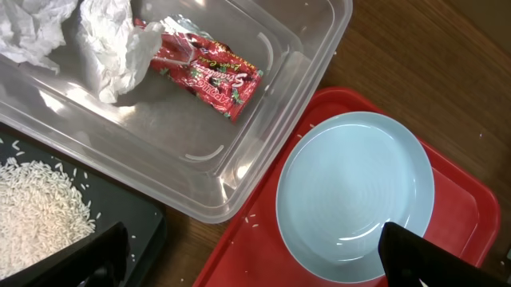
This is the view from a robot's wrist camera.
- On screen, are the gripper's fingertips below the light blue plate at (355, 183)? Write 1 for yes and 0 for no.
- 1
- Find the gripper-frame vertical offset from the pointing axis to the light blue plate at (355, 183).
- down 97 millimeters
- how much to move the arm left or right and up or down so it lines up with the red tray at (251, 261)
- left 5 millimeters / down 163 millimeters
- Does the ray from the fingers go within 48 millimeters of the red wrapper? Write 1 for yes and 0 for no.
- 0
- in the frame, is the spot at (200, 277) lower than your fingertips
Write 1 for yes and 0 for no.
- 1
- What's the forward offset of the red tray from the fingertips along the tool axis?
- about 122 millimeters
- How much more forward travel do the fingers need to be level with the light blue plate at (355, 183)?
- about 174 millimeters
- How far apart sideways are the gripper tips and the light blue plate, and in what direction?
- right 113 millimeters
